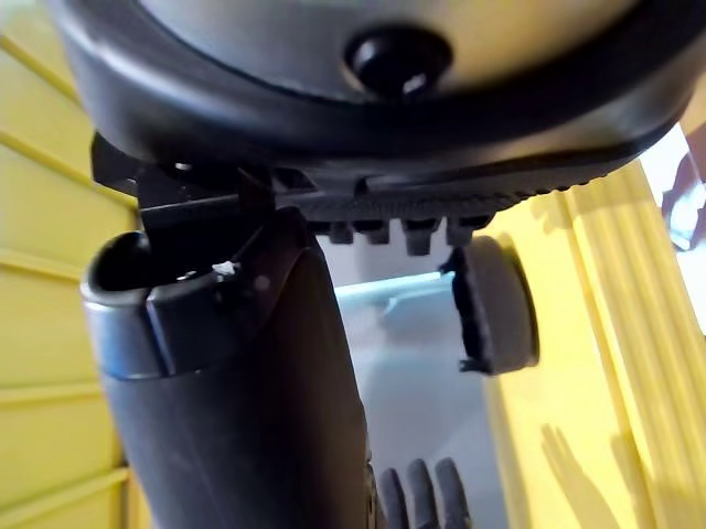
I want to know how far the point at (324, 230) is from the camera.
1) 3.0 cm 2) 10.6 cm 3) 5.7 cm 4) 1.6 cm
2) 10.6 cm
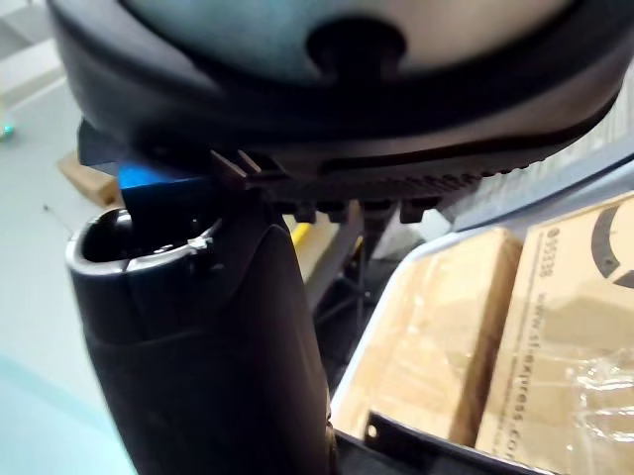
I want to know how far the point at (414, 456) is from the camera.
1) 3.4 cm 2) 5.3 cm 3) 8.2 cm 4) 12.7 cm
4) 12.7 cm
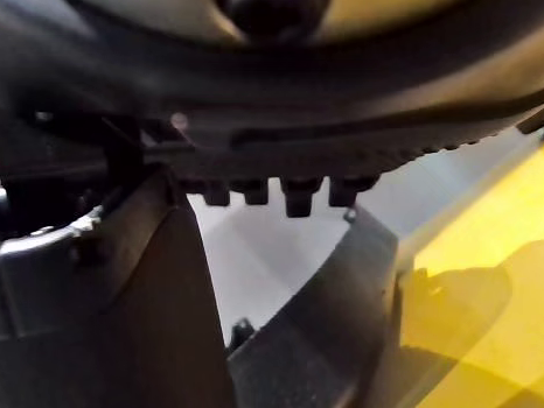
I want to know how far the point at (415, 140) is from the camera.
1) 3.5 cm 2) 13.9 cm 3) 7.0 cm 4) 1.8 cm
3) 7.0 cm
